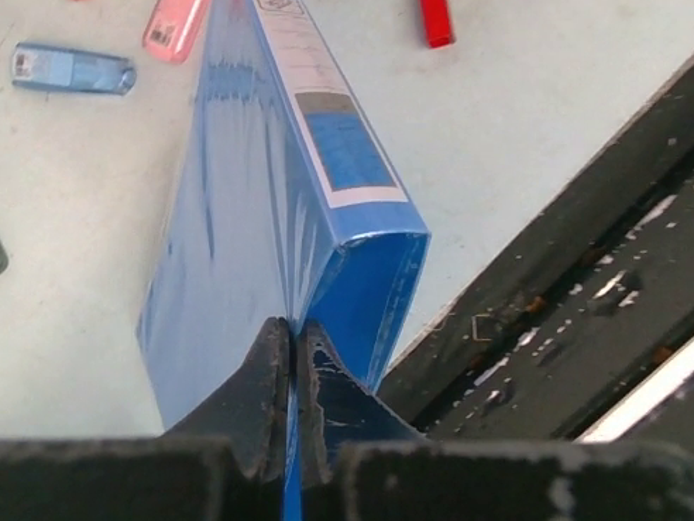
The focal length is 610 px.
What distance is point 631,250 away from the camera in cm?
27.1

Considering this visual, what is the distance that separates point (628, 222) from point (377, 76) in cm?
13.4

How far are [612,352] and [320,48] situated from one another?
0.637 ft

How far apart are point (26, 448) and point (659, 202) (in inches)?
11.10

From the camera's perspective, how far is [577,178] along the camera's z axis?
282 millimetres

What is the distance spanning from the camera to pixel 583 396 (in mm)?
281

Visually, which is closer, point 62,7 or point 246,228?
point 246,228

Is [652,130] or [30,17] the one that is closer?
[652,130]

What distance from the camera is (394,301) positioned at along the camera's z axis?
0.14m

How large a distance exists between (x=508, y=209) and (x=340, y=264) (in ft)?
0.60

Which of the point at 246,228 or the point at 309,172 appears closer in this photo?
the point at 309,172

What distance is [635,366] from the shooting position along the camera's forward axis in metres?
0.27

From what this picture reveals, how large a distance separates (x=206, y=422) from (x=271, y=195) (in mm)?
85

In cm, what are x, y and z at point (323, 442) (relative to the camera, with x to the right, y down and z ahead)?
(-0.3, 2.2, 7.5)

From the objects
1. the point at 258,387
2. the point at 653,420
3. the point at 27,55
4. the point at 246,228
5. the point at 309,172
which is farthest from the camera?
the point at 27,55

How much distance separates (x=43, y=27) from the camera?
35.7cm

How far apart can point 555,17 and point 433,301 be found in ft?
0.46

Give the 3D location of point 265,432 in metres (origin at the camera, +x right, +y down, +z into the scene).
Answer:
(-0.011, 0.023, 0.079)

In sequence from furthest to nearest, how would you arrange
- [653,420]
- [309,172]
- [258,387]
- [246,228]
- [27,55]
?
[27,55]
[653,420]
[246,228]
[309,172]
[258,387]

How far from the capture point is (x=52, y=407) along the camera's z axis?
1.219 feet

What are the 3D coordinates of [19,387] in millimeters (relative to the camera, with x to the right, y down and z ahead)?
(-214, 83, 379)

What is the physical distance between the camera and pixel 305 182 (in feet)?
0.44

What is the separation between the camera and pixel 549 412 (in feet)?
0.94
